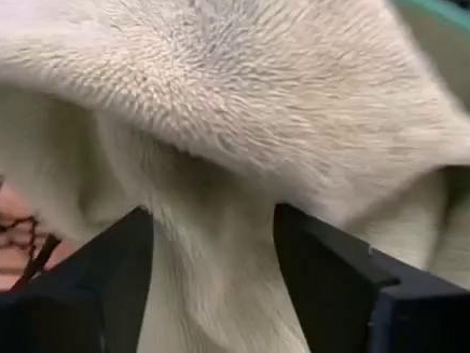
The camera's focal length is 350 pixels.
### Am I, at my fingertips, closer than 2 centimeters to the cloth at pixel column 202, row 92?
no

